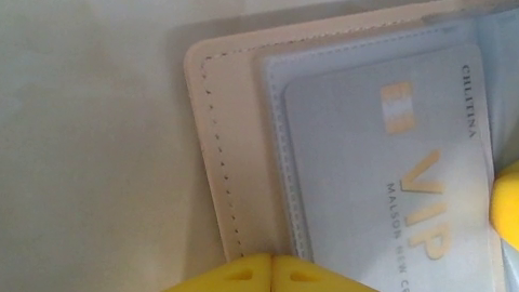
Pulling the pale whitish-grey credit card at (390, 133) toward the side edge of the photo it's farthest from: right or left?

Left

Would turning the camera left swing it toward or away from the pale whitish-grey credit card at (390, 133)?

Away from

